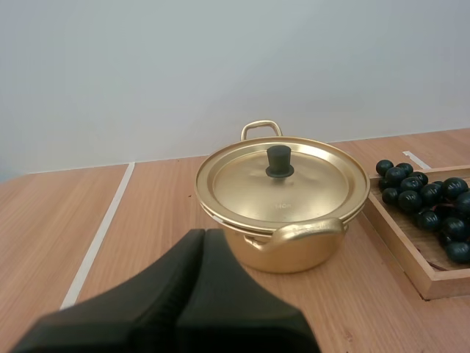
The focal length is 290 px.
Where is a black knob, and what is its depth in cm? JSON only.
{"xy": [279, 161], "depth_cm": 27.1}
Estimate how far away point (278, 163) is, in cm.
27.3
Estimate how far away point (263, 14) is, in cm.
39.0
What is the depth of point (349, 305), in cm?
24.1
